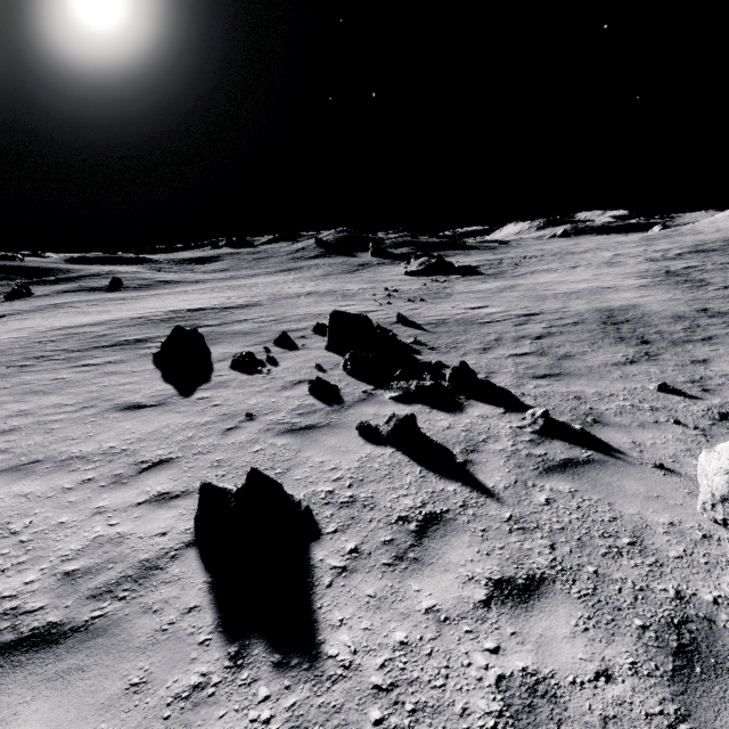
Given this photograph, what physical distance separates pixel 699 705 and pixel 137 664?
3720mm

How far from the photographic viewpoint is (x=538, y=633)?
274cm

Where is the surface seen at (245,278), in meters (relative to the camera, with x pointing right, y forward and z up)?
(-18.45, 56.50, 13.33)

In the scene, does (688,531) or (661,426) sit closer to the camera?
(688,531)

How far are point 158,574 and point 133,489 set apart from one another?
190 centimetres

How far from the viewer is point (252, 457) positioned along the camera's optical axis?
5.57 m

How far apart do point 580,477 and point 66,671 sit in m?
5.32

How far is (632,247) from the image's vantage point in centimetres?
4759

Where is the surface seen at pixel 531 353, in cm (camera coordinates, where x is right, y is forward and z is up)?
(477, 1043, 31)

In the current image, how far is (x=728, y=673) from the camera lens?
244 centimetres

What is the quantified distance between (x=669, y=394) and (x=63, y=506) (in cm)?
1012

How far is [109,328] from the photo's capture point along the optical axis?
784 inches

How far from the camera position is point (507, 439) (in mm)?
5711

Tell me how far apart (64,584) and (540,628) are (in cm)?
413

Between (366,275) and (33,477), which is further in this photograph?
(366,275)

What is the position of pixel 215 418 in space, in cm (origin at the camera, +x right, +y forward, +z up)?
(-291, 712, -106)

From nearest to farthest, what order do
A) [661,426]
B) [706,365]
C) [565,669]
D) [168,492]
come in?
[565,669]
[168,492]
[661,426]
[706,365]

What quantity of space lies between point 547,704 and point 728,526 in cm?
286

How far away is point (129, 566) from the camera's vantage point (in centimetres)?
353

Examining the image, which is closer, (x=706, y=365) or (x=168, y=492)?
(x=168, y=492)

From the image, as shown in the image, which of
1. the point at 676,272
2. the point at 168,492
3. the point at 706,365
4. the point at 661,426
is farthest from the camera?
the point at 676,272

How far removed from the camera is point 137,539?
3914 mm

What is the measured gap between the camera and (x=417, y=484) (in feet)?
15.3
